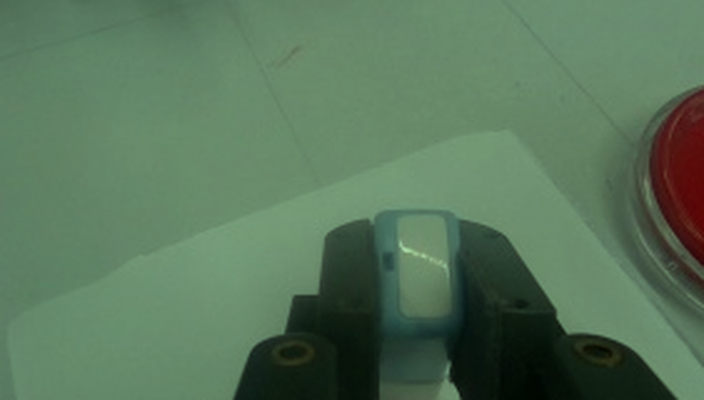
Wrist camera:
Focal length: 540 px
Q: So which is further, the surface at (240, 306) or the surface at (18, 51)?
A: the surface at (18, 51)
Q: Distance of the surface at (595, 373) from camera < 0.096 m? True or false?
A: true
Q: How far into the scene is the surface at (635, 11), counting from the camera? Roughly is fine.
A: around 0.20 m
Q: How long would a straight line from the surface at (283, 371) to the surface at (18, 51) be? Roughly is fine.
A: around 0.18 m
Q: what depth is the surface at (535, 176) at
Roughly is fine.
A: around 0.16 m
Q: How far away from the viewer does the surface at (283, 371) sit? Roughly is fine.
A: around 0.07 m
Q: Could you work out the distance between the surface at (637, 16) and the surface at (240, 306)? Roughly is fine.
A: around 0.17 m
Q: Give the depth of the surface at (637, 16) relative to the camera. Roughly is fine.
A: around 0.20 m
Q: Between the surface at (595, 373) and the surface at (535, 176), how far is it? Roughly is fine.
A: around 0.10 m
